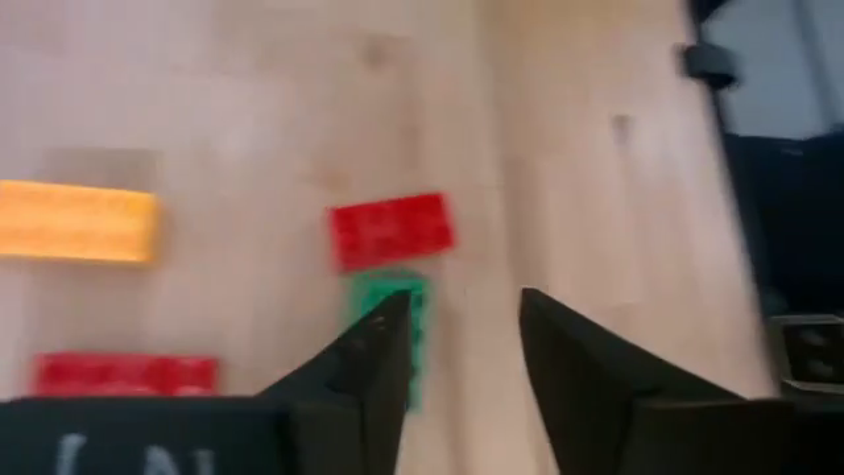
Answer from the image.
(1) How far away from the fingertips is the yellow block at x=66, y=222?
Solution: Something like 17.7 cm.
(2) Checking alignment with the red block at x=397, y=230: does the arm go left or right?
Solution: Looks like left.
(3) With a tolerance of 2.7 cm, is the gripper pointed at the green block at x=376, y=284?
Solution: no
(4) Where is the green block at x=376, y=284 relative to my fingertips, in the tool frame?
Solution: Move 3.6 cm to the left, 4.3 cm down and 10.9 cm forward.
